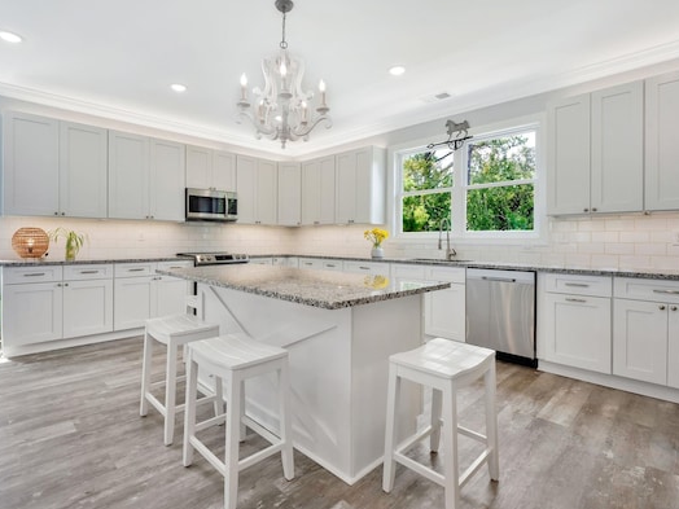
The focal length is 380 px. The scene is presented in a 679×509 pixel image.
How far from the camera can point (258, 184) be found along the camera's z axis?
5792 millimetres

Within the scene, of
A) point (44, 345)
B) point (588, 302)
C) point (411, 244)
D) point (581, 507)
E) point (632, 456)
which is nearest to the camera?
point (581, 507)

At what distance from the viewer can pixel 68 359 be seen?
3.43 m

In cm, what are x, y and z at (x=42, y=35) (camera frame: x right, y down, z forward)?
(-232, -171, 285)

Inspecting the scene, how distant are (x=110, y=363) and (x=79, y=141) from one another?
2456 mm

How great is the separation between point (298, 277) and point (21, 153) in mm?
3493

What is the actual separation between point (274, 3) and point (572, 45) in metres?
2.42

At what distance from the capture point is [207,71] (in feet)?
11.7

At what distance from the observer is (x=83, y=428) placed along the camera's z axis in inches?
85.7

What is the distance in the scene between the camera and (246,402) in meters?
2.36

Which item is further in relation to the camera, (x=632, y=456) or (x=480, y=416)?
(x=480, y=416)

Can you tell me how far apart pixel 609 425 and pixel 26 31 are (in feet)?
16.1

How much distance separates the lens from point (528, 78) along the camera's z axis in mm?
3775

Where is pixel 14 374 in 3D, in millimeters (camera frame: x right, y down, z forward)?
(-2684, 996, 3002)

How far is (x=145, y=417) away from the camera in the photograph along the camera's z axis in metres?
2.33

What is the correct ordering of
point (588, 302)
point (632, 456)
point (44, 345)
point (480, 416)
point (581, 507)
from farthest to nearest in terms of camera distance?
1. point (44, 345)
2. point (588, 302)
3. point (480, 416)
4. point (632, 456)
5. point (581, 507)

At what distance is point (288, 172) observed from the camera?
19.9ft

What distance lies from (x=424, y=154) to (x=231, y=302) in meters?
3.44

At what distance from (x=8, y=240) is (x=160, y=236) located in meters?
1.58

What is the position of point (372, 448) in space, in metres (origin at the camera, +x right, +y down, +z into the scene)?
(0.16, 0.96, 1.87)

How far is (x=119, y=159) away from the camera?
434cm

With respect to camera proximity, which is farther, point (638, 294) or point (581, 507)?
point (638, 294)

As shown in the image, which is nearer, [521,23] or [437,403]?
[437,403]
